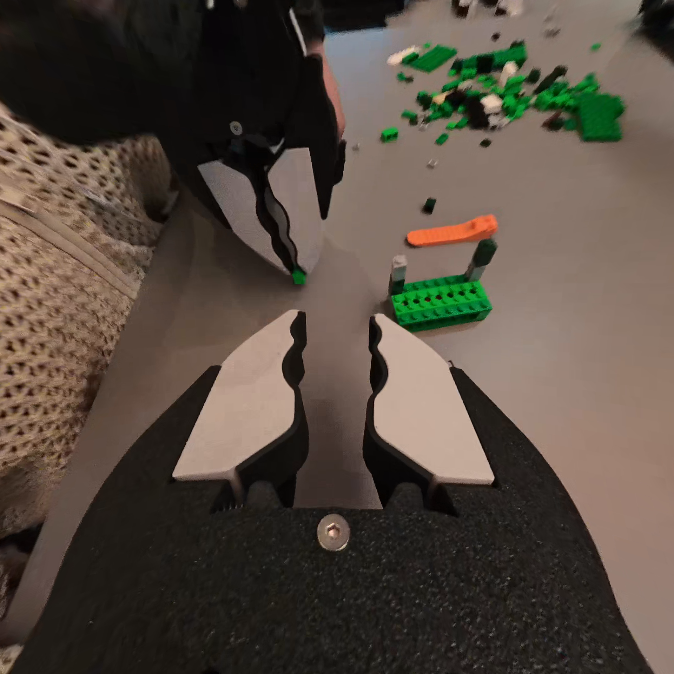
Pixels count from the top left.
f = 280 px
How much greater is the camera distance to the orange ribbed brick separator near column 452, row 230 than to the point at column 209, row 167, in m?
0.085 meters

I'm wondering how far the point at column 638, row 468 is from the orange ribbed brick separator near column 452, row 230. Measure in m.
0.196 meters

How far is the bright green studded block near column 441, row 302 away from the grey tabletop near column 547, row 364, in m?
0.079 meters

